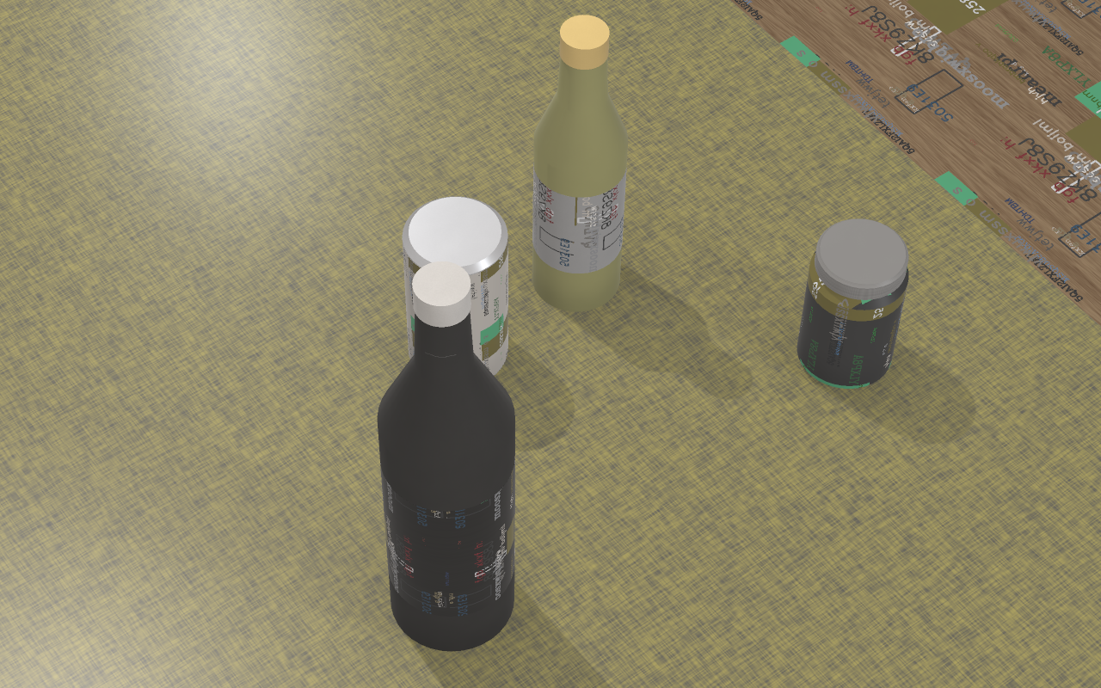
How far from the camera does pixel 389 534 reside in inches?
52.96

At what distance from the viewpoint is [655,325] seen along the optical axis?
156.4cm

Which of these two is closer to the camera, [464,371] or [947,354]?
[464,371]

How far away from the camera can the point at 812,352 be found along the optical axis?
59.66 inches

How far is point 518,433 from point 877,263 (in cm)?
25.5

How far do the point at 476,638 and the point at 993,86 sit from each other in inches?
71.43

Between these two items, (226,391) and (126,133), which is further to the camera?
(126,133)

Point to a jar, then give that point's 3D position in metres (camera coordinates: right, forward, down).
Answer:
[853, 304], at (0.190, 1.462, -0.025)

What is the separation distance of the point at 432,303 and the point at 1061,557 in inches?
19.27

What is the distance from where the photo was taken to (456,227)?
1.454 m

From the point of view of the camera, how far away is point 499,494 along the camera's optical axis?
1299mm

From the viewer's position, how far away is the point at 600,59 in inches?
55.54

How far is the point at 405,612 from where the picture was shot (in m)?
1.392

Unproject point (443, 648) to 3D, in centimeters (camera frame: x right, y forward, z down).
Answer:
(-6.4, 140.3, 18.3)

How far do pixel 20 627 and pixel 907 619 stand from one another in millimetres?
539

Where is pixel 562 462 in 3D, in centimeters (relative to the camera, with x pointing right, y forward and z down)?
(0.7, 149.3, 7.6)

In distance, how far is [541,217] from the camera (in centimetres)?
151.4
